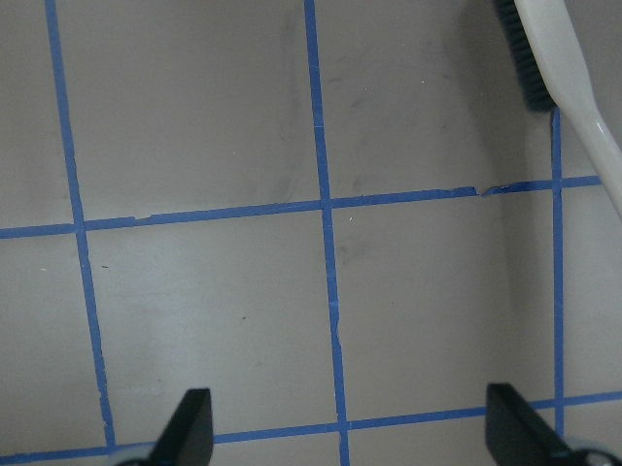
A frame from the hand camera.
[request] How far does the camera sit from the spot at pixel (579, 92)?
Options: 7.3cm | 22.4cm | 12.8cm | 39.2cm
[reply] 39.2cm
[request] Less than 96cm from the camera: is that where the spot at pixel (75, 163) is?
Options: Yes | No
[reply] Yes
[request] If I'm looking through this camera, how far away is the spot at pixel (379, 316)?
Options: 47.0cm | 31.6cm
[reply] 47.0cm
